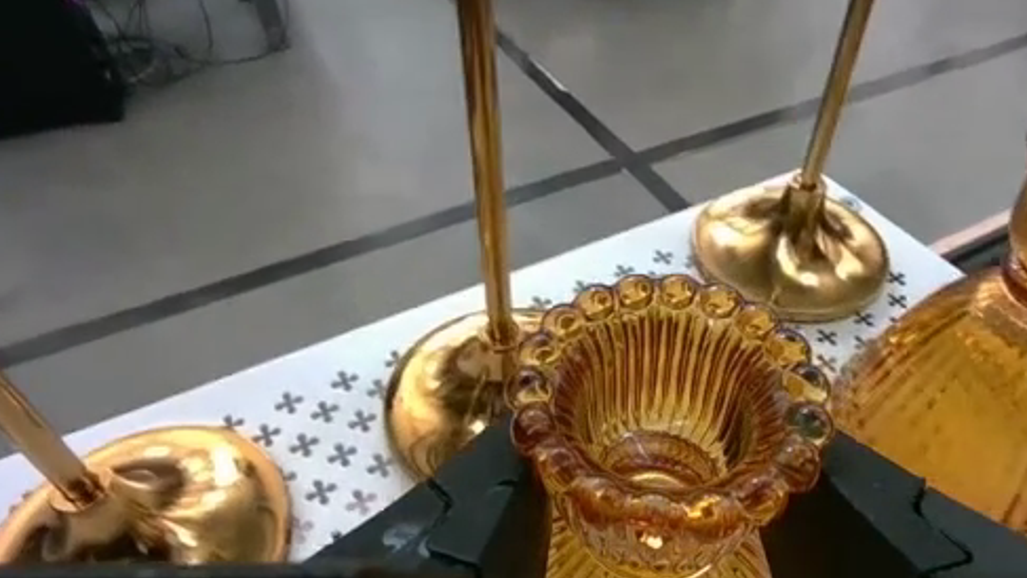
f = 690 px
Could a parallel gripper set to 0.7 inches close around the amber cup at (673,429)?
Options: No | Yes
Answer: No
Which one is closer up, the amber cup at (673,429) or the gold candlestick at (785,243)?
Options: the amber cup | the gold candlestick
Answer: the amber cup
